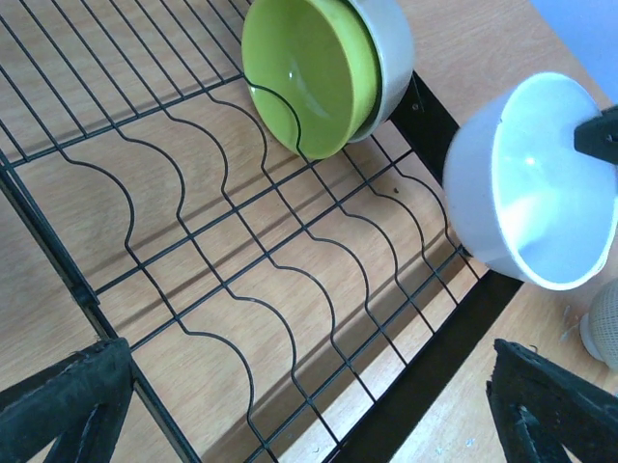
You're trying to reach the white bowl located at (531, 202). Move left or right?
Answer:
right
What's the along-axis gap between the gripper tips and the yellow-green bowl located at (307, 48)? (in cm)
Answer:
about 24.5 cm
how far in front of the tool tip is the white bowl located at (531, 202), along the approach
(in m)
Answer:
about 0.156 m
